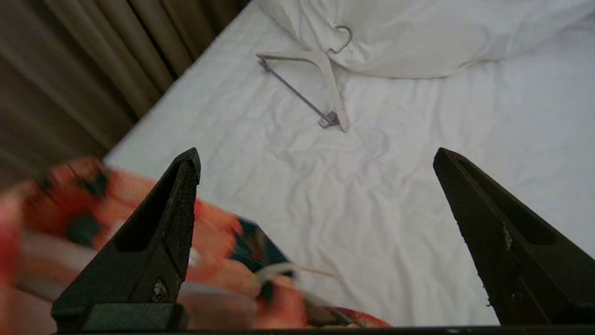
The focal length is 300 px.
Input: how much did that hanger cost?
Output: i can't tell the price from the photo.
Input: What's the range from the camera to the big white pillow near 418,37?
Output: About 73.4 centimeters from the camera.
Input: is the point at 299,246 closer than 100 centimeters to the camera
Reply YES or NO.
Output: YES
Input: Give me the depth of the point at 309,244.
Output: Close to 59.6 centimeters.
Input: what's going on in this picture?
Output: a gripper with two black fingers is over a bed with white sheets, with a clothes hanger, a white pillow and some orange-red patterned fabric on it.
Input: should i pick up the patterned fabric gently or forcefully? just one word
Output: gently
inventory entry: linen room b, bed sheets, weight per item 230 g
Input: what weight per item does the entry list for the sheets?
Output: it lists 230 g per item.
